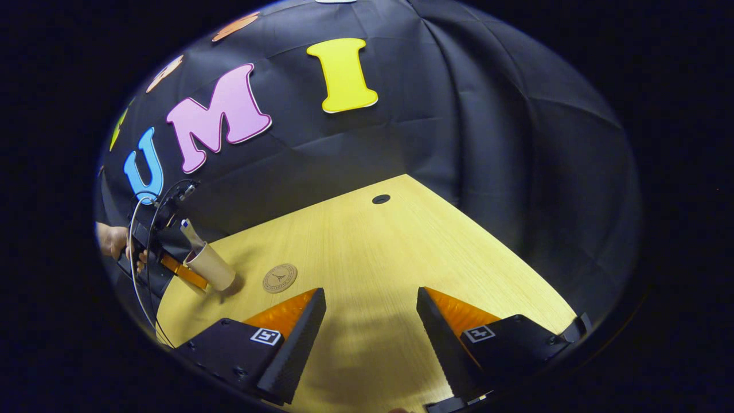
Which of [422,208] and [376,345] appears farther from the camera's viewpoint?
[422,208]

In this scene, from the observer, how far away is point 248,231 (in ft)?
1.919

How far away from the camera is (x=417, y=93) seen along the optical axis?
1.478 feet

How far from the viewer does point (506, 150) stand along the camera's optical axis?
394 mm

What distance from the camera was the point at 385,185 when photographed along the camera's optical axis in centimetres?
60.5

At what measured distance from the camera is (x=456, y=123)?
493 mm

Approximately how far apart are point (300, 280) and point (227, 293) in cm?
22.0

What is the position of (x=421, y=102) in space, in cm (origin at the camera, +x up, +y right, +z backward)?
(39.2, 16.9, -47.1)

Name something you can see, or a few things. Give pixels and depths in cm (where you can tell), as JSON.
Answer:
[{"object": "cup", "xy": [210, 268]}, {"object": "coaster", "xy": [279, 278], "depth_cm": 33.0}]

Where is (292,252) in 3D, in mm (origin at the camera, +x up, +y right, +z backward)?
(-111, -179, -408)

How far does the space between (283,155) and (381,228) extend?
374mm

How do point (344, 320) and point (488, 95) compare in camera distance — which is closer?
point (344, 320)

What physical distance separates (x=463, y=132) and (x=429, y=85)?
0.210m

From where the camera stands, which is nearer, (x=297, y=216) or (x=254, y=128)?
(x=254, y=128)

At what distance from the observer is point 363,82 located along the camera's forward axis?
40.7 centimetres

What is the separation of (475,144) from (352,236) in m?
0.474

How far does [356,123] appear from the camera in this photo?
486 mm

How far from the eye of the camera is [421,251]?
11.90 inches
